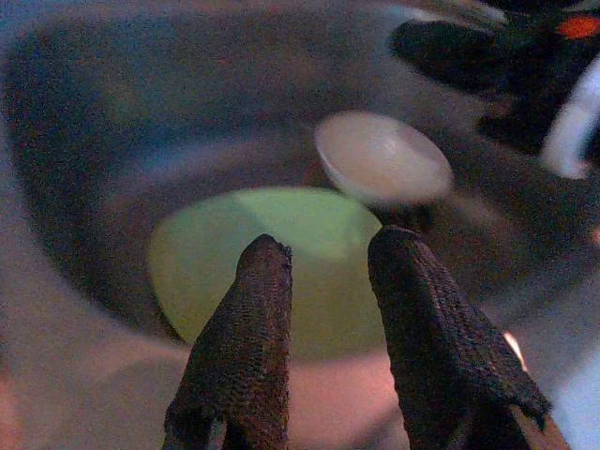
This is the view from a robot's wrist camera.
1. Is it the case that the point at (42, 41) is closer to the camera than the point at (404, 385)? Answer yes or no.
No
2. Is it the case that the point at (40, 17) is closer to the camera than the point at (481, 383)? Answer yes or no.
No
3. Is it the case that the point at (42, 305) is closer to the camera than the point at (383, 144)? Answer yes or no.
Yes
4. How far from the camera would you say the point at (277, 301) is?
7.3cm
